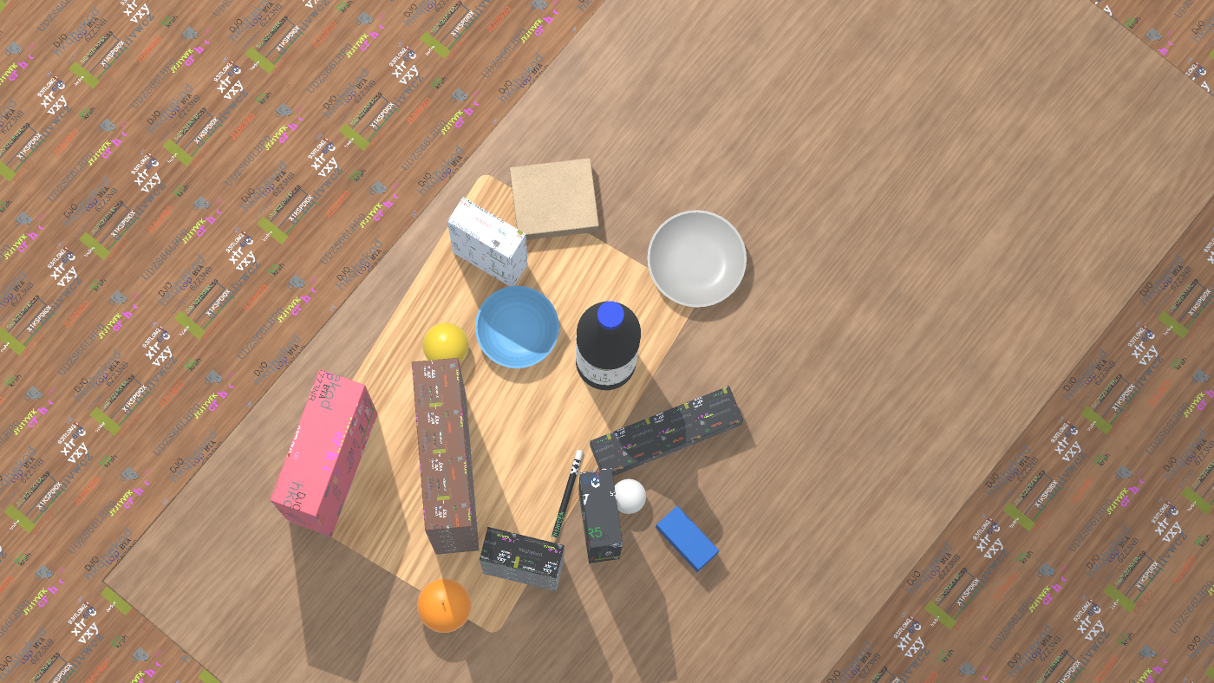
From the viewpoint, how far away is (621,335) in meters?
3.043

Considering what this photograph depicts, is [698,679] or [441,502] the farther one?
[698,679]

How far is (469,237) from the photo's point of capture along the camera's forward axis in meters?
3.140

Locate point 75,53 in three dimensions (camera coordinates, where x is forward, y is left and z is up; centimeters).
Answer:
(409.0, 82.8, 44.9)

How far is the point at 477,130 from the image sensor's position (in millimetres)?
4079

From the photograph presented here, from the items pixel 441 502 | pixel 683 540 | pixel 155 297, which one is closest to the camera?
pixel 441 502

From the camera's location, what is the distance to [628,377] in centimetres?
323.9

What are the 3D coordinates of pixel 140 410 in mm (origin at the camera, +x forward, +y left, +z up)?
(3990, 709, -105)

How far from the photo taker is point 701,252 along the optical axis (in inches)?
129.77

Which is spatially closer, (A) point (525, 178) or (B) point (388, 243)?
(A) point (525, 178)

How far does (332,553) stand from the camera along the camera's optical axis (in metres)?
3.224

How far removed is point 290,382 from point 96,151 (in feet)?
3.140

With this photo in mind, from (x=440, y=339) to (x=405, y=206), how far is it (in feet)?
2.852

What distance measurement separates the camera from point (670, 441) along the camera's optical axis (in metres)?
3.214

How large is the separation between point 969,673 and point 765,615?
0.817 metres

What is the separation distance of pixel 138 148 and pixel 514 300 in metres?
1.027

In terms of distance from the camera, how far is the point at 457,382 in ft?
9.831

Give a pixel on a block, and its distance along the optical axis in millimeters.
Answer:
(687, 538), 3201 millimeters
